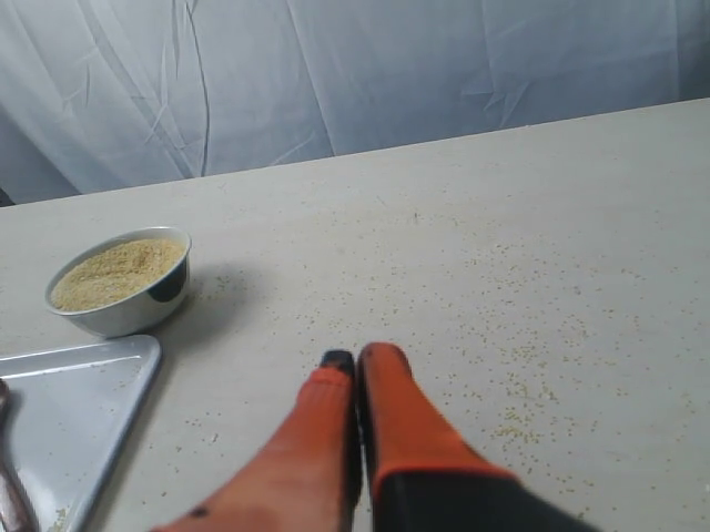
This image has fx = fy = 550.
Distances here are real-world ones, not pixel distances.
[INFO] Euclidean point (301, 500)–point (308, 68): 78.9 cm
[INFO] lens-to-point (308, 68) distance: 79.8 cm
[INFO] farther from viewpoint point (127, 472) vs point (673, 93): point (673, 93)
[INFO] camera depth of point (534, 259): 44.8 cm
